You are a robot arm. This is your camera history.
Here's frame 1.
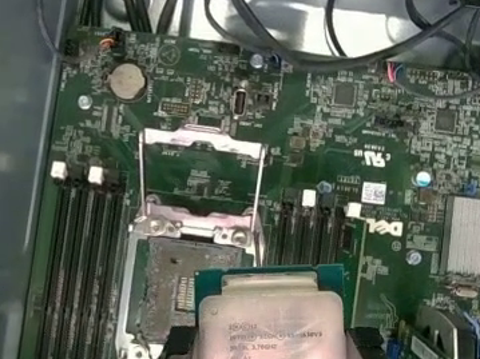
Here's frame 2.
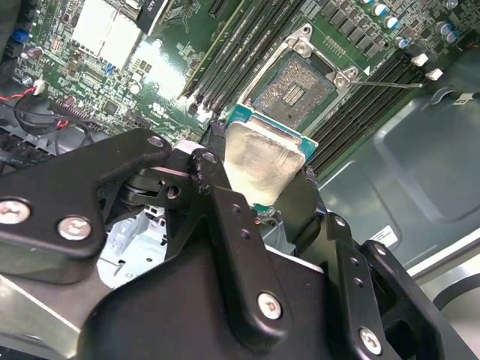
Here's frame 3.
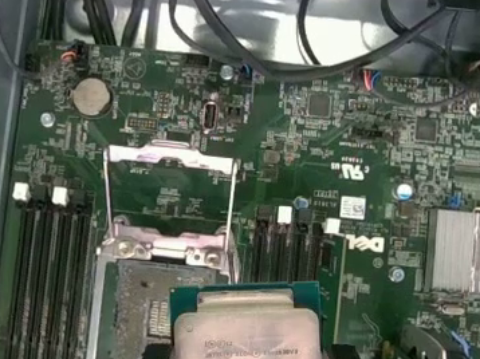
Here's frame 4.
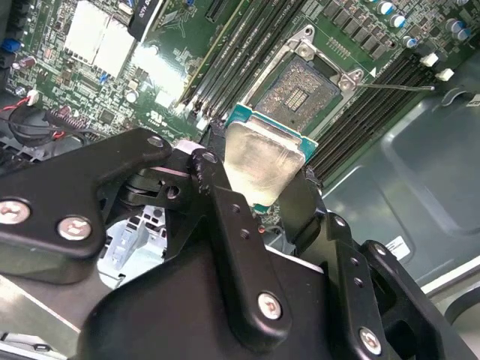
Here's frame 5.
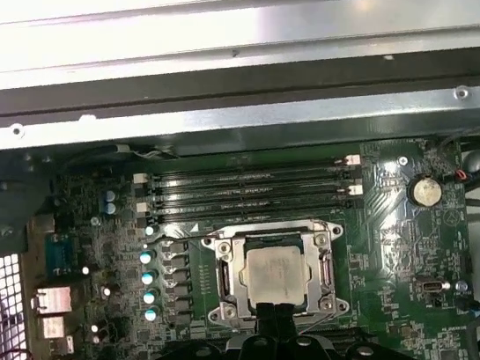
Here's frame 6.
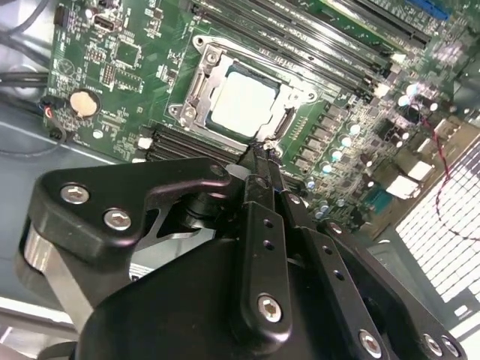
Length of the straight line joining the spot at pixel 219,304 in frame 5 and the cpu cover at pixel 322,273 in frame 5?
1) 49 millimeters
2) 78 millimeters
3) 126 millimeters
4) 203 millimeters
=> 2
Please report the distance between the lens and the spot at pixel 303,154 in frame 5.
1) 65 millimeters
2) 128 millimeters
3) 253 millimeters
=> 3
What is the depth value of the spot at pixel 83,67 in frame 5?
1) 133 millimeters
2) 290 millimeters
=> 2
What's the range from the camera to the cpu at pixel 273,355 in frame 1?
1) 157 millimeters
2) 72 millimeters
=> 1
